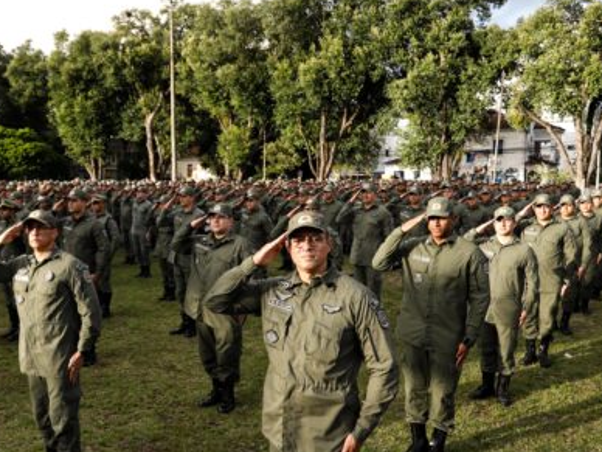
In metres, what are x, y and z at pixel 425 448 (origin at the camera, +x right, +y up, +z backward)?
(1.18, -2.15, -5.96)

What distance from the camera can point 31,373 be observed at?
486 centimetres

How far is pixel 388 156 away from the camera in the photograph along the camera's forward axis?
81.3 metres

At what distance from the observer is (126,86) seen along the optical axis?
44962 mm

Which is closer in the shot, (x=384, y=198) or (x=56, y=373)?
(x=56, y=373)

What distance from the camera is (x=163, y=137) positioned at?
4589cm

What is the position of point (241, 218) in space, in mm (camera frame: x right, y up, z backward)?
(-1329, 163, -12926)

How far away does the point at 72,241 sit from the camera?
9.51 m

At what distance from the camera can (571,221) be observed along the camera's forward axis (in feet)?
36.0

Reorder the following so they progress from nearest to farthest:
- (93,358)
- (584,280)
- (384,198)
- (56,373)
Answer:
1. (56,373)
2. (93,358)
3. (584,280)
4. (384,198)

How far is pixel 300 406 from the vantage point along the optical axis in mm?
3601

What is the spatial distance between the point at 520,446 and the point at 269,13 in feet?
117

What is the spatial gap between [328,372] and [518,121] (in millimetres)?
33655

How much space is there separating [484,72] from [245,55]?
49.2 ft

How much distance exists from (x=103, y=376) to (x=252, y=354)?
91.4 inches

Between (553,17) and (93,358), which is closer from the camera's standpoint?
(93,358)

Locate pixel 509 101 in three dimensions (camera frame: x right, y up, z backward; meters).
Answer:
(10.03, 6.06, -31.98)

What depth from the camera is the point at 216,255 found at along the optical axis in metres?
7.60

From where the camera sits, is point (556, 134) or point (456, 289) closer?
point (456, 289)

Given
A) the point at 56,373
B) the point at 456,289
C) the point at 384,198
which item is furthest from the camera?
the point at 384,198

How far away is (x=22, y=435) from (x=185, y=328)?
4.36m

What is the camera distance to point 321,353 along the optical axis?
3.60 metres

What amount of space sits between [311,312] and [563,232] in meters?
7.13
